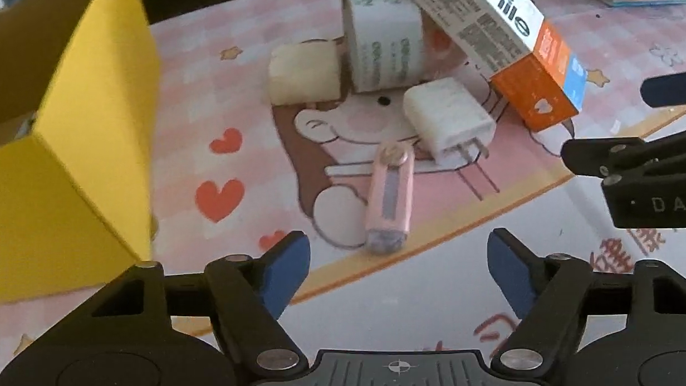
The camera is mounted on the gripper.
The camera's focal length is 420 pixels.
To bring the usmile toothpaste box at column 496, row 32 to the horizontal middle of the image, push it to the left.
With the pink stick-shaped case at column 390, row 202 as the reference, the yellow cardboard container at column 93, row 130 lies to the left in the picture.
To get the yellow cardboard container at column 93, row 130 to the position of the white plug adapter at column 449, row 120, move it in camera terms 0.188m to the right, 0.007m up and 0.091m forward.
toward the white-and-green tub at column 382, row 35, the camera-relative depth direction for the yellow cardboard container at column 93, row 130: farther
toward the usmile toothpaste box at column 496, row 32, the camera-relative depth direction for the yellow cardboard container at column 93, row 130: farther
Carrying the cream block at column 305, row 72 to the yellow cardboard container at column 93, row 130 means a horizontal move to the left in the frame.
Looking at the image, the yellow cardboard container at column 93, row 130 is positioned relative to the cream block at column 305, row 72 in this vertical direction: down.
